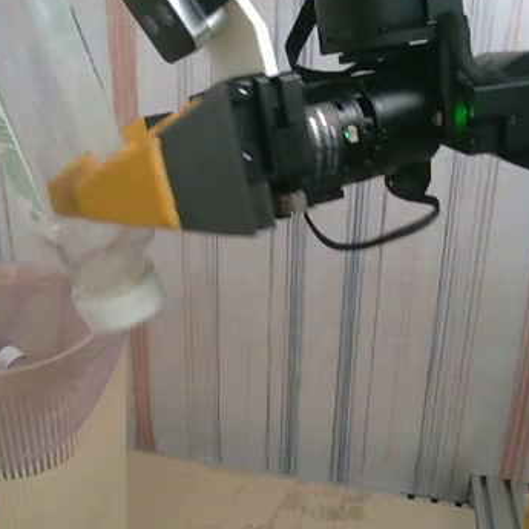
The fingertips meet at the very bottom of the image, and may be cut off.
Query: fingertips—the white cap @ 108,305 distance?
[A] 4.0 cm [B] 18.7 cm [C] 8.7 cm
Result: B
